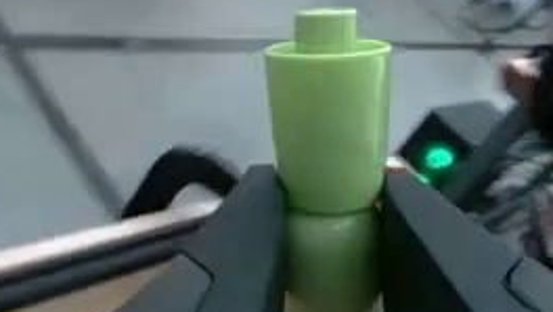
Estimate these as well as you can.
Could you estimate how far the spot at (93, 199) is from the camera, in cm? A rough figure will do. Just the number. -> 180
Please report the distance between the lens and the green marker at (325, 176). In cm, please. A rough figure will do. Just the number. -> 9
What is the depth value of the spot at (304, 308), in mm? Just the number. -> 99
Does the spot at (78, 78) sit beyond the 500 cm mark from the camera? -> No
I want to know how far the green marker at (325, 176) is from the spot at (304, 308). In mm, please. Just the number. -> 20
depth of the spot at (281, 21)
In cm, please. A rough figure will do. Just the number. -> 352
